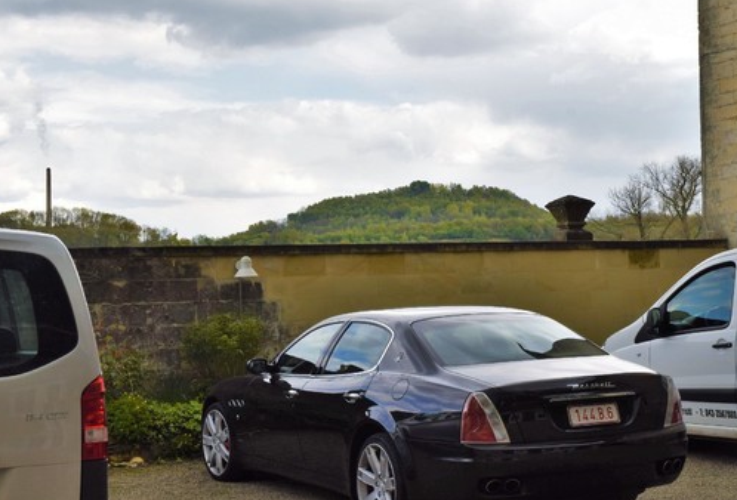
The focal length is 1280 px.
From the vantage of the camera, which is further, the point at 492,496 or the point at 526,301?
the point at 526,301

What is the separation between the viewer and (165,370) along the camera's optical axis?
48.9 feet

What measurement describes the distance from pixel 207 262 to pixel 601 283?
574cm

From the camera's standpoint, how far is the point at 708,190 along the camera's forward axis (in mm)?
18677

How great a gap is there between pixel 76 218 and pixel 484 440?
74.3 ft

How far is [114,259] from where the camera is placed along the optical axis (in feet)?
48.5

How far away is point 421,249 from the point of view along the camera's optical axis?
654 inches

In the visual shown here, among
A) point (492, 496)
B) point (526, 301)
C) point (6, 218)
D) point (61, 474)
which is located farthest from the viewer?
point (6, 218)

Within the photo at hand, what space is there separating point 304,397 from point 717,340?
3665 mm

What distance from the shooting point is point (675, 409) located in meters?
7.83

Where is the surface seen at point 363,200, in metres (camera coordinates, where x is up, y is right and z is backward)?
(1.34, -0.14, -34.42)

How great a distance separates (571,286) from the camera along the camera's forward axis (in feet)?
57.6

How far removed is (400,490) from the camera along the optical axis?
24.1 ft

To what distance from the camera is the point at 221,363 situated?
1488 cm

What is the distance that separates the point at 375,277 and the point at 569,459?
9198 millimetres

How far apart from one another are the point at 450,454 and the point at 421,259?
9.53 meters

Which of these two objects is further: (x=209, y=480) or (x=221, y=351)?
(x=221, y=351)

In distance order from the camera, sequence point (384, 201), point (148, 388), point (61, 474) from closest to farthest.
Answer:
point (61, 474), point (148, 388), point (384, 201)

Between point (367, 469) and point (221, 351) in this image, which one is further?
point (221, 351)

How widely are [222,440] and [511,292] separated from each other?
25.4ft

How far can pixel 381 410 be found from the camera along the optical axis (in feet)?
25.4

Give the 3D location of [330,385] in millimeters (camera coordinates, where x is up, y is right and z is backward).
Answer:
(-902, -251, -8484)

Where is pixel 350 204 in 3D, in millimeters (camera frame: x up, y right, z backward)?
(1192, -489, -33691)
